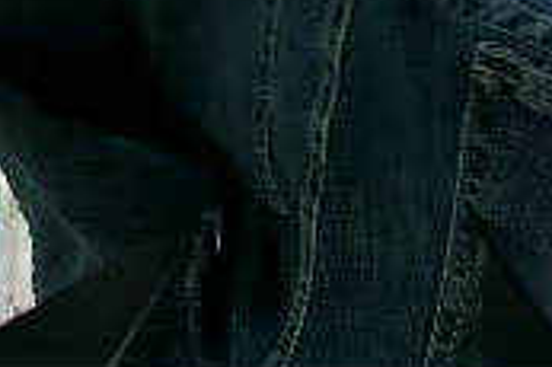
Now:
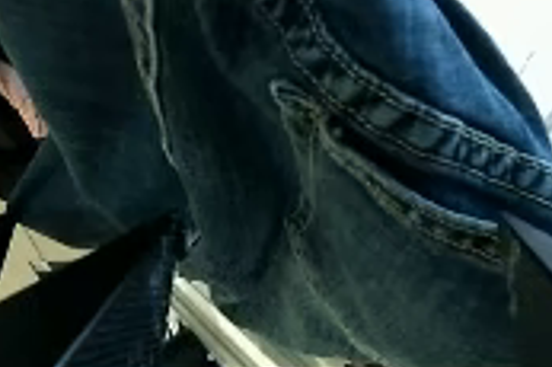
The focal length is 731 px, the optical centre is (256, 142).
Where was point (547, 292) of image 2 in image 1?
on the gripper
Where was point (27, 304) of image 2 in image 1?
on the gripper
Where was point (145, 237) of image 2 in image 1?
on the gripper
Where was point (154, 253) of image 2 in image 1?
on the gripper
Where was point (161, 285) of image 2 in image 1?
on the gripper
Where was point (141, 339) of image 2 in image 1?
on the gripper
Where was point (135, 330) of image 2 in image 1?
on the gripper
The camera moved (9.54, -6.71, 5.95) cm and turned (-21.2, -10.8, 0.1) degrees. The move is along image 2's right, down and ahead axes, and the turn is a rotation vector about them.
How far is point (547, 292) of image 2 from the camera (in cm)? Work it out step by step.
In image 1: it moves with the camera, so can't triangulate
Depth by eye ~ 13.4 cm
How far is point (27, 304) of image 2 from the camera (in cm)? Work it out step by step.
In image 1: it moves with the camera, so can't triangulate
Depth by eye ~ 11.8 cm
